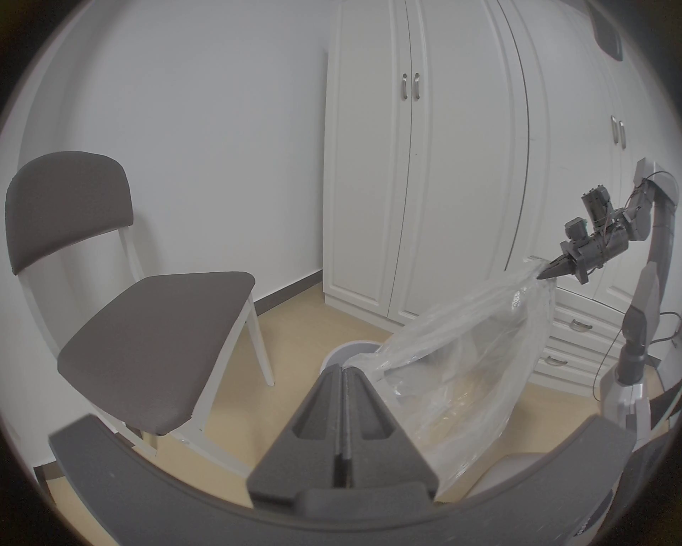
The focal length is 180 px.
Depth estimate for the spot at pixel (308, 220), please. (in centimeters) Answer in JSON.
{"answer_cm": 107.7}

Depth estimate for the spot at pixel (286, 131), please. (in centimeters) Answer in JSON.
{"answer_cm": 75.1}

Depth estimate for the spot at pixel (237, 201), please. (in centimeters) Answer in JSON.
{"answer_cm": 69.5}

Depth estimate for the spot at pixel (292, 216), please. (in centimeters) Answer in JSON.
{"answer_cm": 96.8}

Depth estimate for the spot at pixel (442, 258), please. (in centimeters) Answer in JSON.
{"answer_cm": 62.1}

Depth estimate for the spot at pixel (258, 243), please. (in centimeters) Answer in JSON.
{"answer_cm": 84.5}

